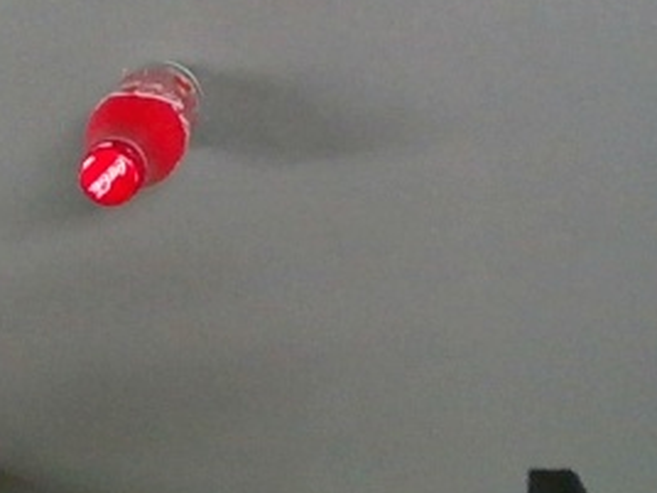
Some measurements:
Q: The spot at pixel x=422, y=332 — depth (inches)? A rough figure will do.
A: 26 in
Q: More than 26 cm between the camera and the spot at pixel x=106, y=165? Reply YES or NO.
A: YES
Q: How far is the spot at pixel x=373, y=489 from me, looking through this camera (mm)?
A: 683 mm
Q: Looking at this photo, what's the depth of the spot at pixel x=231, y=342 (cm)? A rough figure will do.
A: 64 cm
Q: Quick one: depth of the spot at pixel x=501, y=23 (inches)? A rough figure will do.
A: 23 in
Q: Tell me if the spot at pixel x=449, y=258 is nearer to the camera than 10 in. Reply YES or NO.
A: NO
